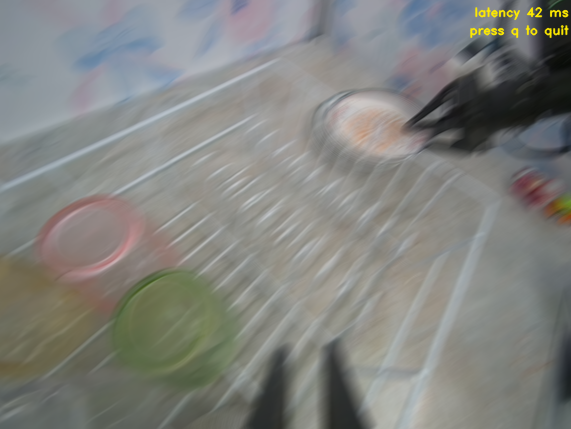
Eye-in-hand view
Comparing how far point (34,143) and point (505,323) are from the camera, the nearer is point (505,323).
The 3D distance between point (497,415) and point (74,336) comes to 453 millimetres.
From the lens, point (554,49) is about 248 millimetres away.
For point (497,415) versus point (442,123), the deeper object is point (442,123).
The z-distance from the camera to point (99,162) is 371 millimetres.
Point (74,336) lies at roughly 254 millimetres from the camera.
